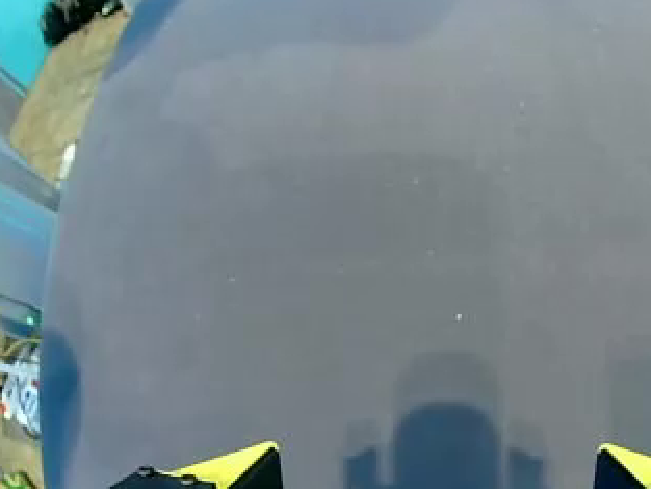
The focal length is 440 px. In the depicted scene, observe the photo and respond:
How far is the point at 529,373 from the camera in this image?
0.247m

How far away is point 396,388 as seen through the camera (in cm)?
26.9

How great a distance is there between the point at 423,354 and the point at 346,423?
6.9 cm

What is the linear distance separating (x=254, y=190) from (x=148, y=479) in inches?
11.14

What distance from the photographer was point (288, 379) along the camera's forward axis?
290mm

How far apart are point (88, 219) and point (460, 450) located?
0.390m

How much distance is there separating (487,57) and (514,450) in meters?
0.311

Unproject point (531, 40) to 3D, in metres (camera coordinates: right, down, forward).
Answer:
(0.169, -0.188, 0.329)

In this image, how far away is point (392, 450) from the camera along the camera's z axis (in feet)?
0.842

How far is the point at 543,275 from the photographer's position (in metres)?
0.264

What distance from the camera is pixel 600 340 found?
0.240 metres

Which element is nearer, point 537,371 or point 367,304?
point 537,371

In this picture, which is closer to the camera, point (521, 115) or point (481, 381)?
point (481, 381)

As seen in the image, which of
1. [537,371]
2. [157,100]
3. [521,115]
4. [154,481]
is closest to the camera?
[154,481]

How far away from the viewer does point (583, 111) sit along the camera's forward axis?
295 mm

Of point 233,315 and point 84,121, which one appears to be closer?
point 233,315

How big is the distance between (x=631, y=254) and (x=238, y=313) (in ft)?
0.940

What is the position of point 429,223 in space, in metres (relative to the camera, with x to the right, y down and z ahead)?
(0.072, -0.015, 0.298)

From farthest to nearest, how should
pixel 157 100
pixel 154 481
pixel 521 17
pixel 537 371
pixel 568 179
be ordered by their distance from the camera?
pixel 157 100
pixel 521 17
pixel 568 179
pixel 537 371
pixel 154 481

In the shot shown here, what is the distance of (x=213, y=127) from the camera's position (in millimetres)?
381

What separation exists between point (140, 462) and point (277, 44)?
0.387 m

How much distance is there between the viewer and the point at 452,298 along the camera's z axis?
277 millimetres

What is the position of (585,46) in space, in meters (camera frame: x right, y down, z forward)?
(0.218, -0.187, 0.314)
